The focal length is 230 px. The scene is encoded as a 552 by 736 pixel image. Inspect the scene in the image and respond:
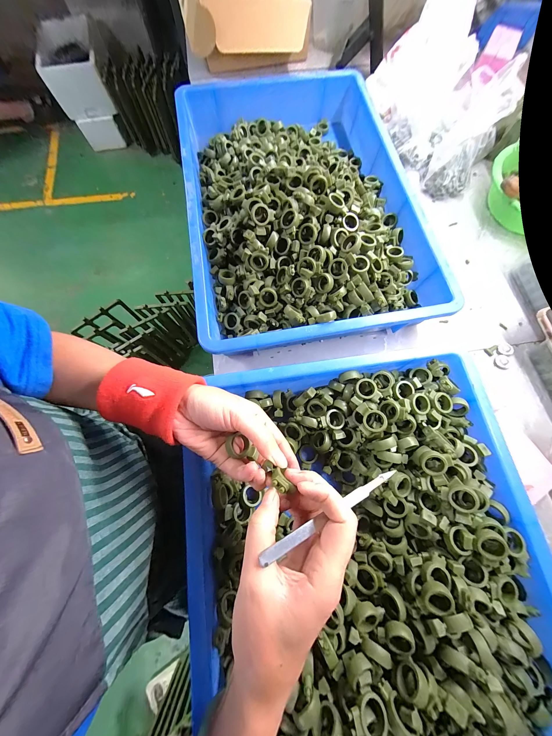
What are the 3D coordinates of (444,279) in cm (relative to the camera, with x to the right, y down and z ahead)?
(24.4, -12.8, 33.7)

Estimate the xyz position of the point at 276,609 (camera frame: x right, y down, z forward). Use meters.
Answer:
(0.000, 0.156, 0.150)

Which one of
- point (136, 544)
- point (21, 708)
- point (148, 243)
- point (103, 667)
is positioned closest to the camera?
point (21, 708)

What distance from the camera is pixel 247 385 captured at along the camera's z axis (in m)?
0.30

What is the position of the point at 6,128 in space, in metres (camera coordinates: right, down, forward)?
(-1.783, -1.583, 1.532)

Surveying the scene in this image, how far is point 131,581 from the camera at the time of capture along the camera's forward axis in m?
0.21

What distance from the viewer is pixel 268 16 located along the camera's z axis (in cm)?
47.5

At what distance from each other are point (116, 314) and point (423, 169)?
1021 mm

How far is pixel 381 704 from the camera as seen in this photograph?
206 mm

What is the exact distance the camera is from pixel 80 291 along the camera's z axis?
53.69 inches

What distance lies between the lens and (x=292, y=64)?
22.68 inches

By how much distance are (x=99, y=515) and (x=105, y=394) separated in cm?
11.5

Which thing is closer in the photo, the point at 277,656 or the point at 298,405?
the point at 277,656

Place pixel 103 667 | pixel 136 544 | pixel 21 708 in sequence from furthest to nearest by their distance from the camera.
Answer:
pixel 136 544 → pixel 103 667 → pixel 21 708

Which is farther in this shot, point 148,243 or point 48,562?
point 148,243

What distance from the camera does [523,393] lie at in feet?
1.22

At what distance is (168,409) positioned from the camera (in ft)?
0.72

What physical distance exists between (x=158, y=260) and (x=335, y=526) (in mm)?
1586

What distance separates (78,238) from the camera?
142.0 cm

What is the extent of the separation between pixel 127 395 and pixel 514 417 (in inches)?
20.93

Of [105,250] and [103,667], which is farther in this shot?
[105,250]

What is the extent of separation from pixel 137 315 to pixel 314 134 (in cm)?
78.0

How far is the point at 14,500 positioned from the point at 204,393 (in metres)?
0.14
